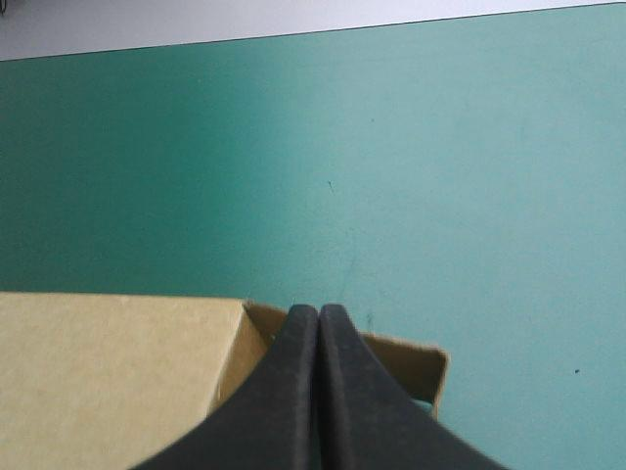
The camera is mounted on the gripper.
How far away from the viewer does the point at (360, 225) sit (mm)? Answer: 472 millimeters
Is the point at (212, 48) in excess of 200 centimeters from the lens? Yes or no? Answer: no
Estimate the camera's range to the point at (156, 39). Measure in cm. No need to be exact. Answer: 63 centimeters
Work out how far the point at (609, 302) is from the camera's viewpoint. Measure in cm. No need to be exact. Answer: 41 centimeters
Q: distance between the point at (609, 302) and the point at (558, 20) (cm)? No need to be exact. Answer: 33 centimeters
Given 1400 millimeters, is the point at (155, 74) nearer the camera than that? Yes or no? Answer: yes
